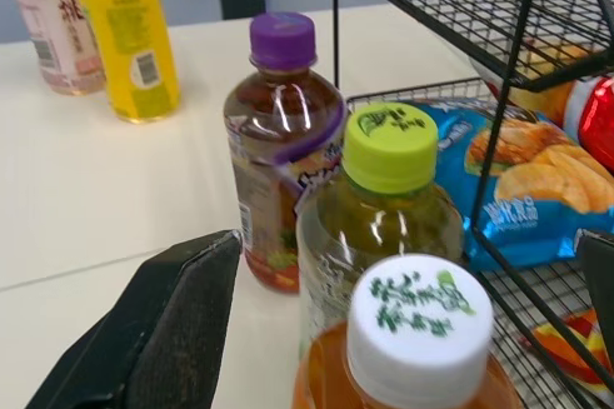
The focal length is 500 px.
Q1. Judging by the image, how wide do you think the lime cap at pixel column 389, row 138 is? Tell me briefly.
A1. Just about 2.9 centimeters.

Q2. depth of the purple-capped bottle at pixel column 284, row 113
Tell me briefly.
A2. That's 23.0 centimeters.

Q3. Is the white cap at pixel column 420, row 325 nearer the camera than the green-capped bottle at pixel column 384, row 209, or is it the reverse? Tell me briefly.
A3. The nearer one is the white cap.

